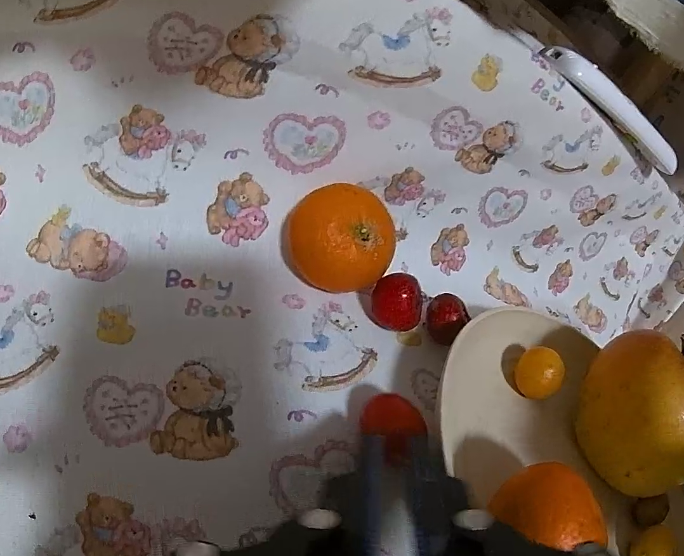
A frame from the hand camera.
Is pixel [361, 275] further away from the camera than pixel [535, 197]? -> No.
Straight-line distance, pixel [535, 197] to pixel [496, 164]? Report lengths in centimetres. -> About 4.7 centimetres.
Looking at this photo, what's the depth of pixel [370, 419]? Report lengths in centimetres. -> About 12.6 centimetres.
